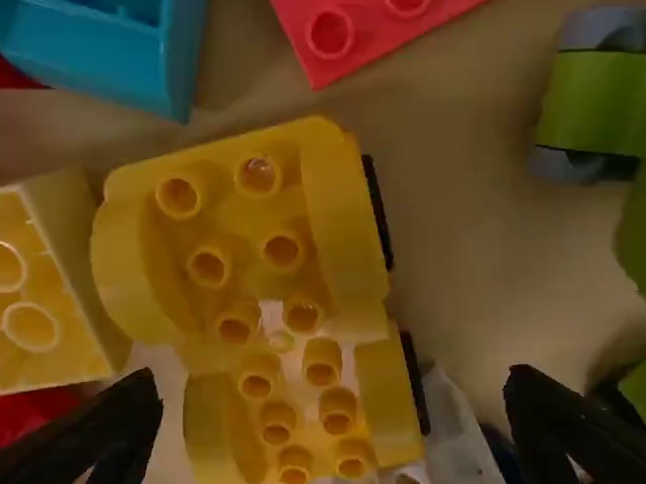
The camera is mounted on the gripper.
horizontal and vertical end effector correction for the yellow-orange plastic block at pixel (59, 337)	0.066 m to the left / 0.011 m up
